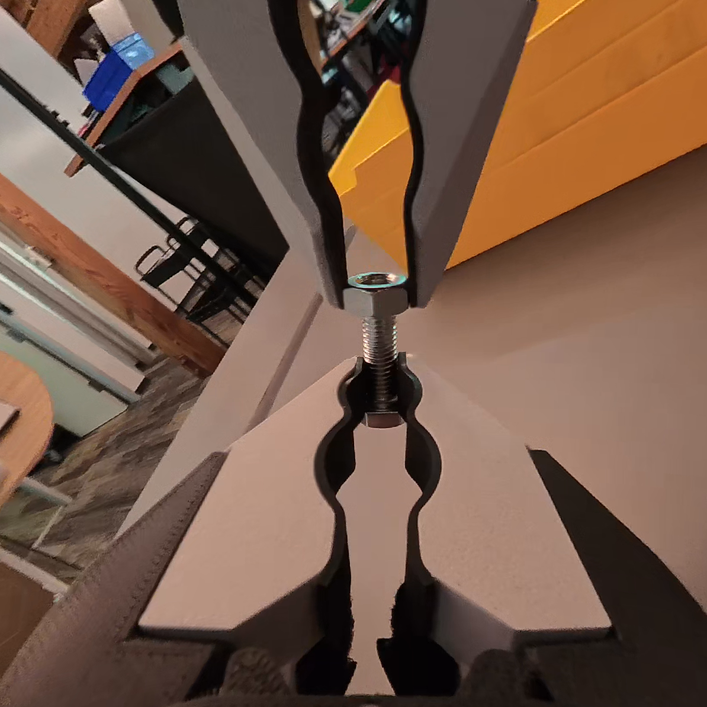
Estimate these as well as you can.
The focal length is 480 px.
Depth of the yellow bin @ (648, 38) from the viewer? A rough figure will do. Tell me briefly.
From the lens, the yellow bin @ (648, 38) is about 24 centimeters away.
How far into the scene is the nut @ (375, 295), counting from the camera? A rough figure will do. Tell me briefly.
The nut @ (375, 295) appears at a camera distance of 12 centimeters.
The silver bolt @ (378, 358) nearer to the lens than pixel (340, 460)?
No
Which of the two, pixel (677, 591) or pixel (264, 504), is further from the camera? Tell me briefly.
Of the two, pixel (677, 591) and pixel (264, 504), the farther is pixel (264, 504).
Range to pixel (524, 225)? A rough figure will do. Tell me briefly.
The z-distance from the camera to pixel (524, 225) is 33 centimeters.
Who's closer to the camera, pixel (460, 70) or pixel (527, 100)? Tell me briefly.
Between pixel (460, 70) and pixel (527, 100), the one more in the foreground is pixel (460, 70).
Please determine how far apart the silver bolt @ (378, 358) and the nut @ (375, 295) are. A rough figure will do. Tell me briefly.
Taking depth into account, the silver bolt @ (378, 358) and the nut @ (375, 295) are 2 centimeters apart.
